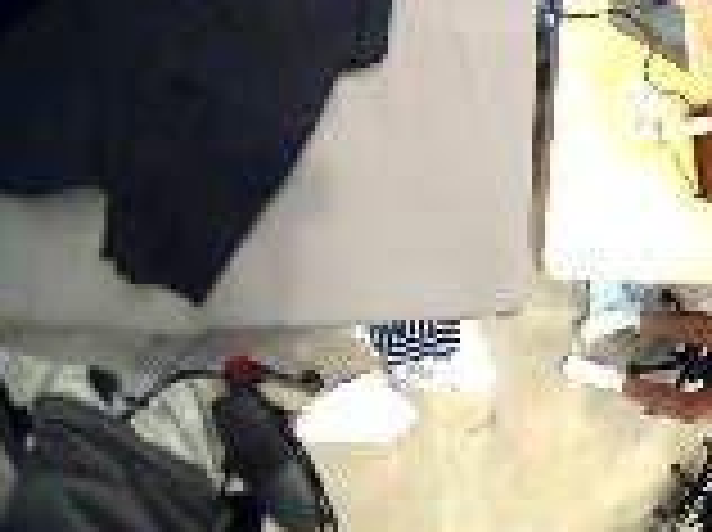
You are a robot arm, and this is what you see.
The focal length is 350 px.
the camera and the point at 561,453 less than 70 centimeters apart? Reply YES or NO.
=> NO
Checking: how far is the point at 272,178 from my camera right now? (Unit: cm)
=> 32.3 centimeters
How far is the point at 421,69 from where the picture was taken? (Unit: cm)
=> 34.0 centimeters
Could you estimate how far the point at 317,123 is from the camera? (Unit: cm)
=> 33.3 centimeters
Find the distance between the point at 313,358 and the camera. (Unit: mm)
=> 1310 millimeters
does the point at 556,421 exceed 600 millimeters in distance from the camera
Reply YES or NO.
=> YES
